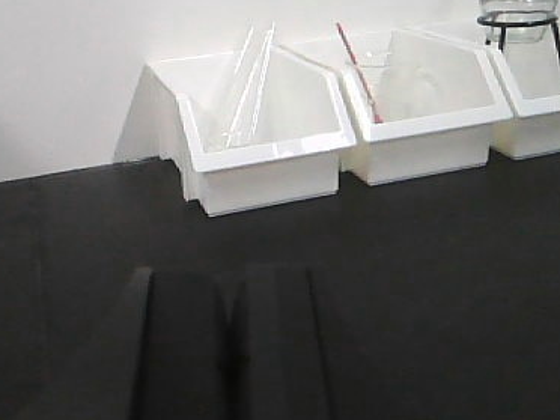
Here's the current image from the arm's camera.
1. I want to know how far point [270, 271] is from point [277, 12]. [meters]
0.775 m
2. Of point [298, 91] and point [270, 271], which is a longer way from the camera?
point [298, 91]
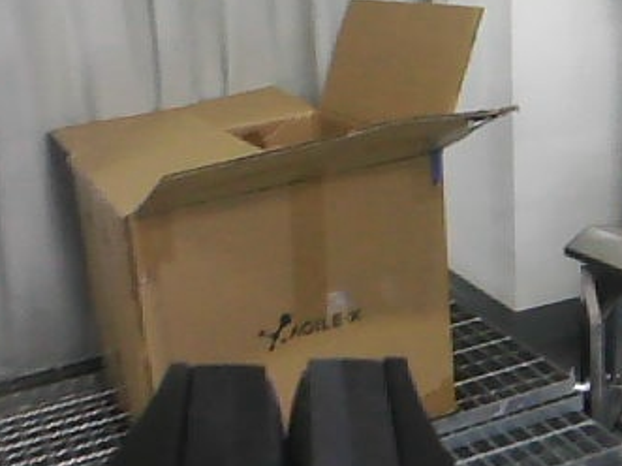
3. I want to know how far point [515, 72] is from point [502, 318]. [meters]
0.577 m
4. Of point [515, 72] and point [158, 406], which is a longer way from the camera?
point [515, 72]
